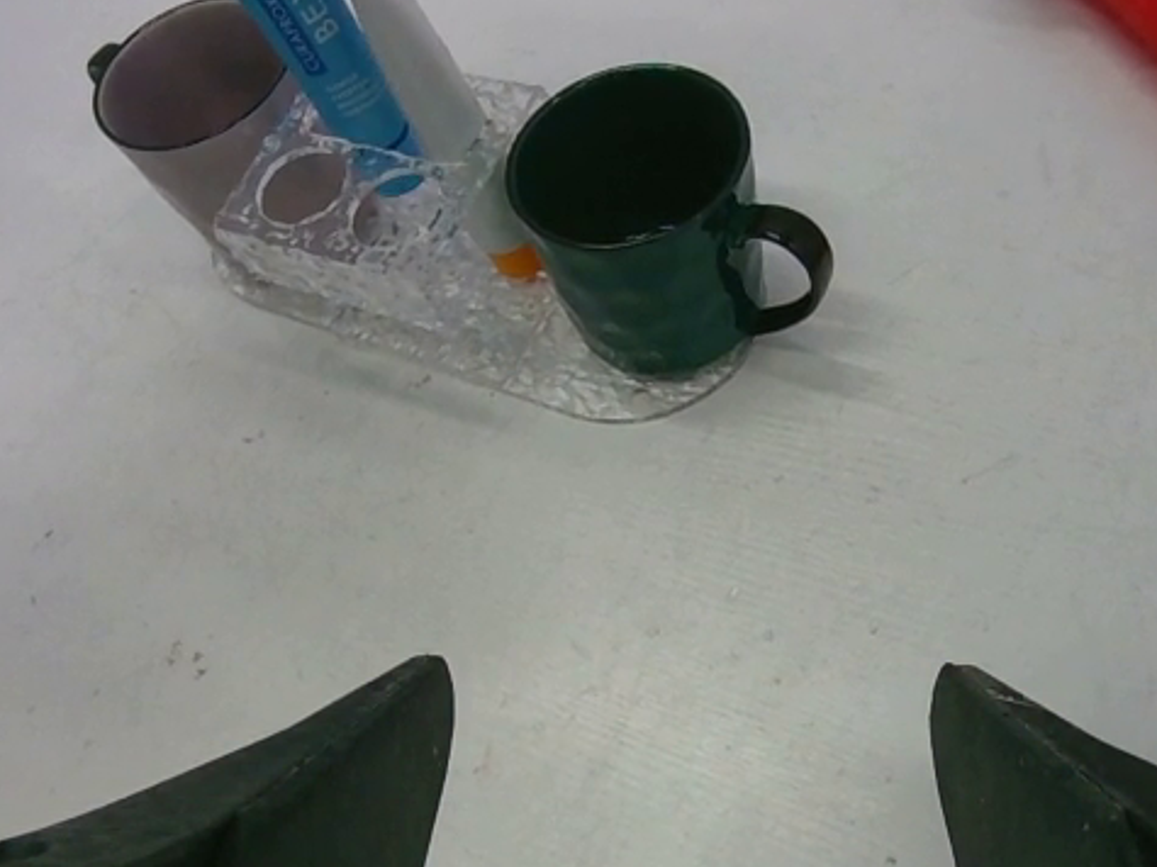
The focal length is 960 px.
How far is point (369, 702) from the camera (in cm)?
12.0
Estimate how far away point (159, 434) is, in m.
0.436
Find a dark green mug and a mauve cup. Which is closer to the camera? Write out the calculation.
Dark green mug: at (632, 169), depth: about 38.6 cm
Mauve cup: at (193, 88), depth: about 43.2 cm
Depths: 38.6 < 43.2
Closer: dark green mug
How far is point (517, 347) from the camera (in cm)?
41.7
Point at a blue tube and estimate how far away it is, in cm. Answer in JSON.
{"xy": [308, 23], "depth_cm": 33.5}
